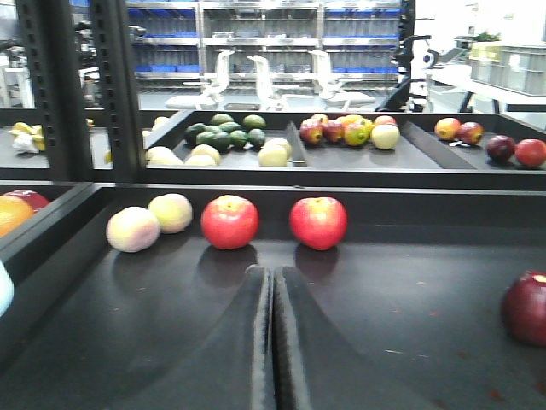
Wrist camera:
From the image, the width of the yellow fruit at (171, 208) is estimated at 6.7 cm.
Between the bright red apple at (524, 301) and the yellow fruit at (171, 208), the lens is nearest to the bright red apple.
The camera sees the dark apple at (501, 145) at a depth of 117.2 cm.
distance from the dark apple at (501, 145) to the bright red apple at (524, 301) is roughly 80.2 cm
